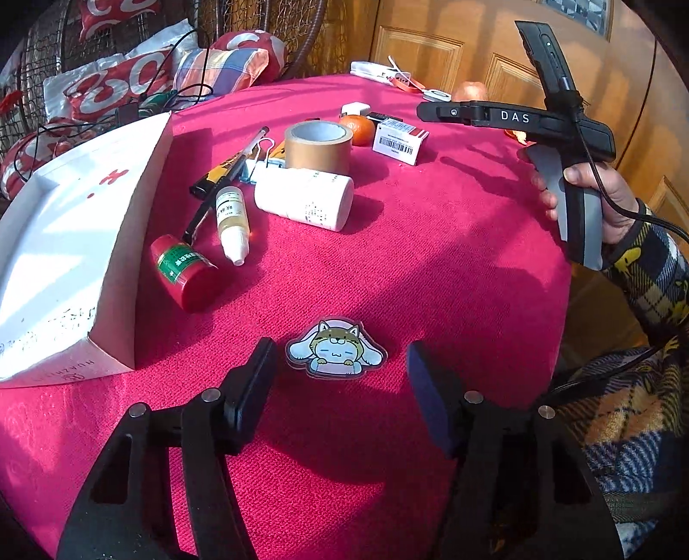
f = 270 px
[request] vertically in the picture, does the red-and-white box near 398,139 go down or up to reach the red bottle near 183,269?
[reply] Down
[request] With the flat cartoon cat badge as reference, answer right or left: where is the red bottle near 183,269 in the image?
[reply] Left
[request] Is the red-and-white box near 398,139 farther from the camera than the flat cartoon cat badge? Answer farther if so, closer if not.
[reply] Farther
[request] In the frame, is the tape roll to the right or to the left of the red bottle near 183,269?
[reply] Right
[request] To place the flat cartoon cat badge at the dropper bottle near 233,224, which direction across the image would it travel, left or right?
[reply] Left
